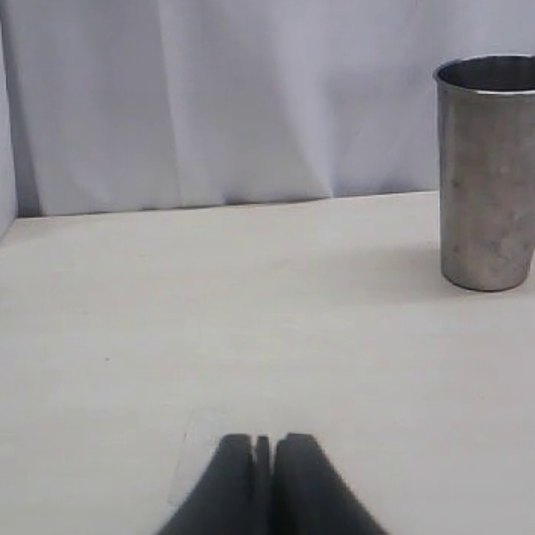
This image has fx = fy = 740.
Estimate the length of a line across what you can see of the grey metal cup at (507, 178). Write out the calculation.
True span ≈ 15.8 cm
Endpoints: (507, 56), (507, 289)
Span in the image = 289 - 56 = 233 px
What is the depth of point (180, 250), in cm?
62.8
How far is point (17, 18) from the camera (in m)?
0.61
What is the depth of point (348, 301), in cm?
53.5
